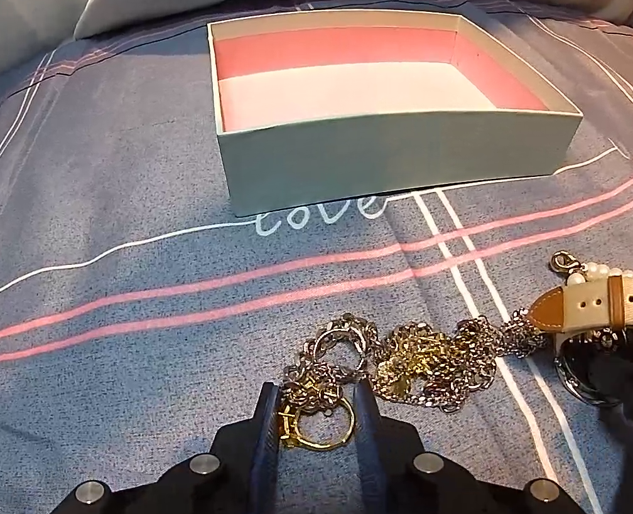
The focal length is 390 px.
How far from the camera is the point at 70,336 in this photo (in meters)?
0.142

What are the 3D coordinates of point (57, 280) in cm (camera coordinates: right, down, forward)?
(-12.9, 0.9, 16.1)

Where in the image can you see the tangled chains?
[418,366]

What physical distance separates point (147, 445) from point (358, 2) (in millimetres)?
446

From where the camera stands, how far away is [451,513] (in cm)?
5.9

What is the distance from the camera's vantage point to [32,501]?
0.095 m

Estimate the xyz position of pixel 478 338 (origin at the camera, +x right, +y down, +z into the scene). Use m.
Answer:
(0.067, 0.033, 0.147)

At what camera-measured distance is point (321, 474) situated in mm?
110

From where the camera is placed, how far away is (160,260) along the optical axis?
0.542ft

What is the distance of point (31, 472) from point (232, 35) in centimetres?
28.3

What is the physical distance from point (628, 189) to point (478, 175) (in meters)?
0.115

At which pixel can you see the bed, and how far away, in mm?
(66, 323), 146 mm

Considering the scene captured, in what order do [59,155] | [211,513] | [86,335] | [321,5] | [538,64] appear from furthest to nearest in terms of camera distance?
[321,5] > [538,64] > [59,155] > [86,335] > [211,513]

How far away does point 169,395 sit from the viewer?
12.7 cm

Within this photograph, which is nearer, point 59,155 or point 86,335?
point 86,335

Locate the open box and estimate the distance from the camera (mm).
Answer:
(394, 162), 180 mm

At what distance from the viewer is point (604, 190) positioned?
197 millimetres

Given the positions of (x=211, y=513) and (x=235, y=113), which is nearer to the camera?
(x=211, y=513)

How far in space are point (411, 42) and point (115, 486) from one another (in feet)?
1.118

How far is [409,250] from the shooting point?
0.176 meters
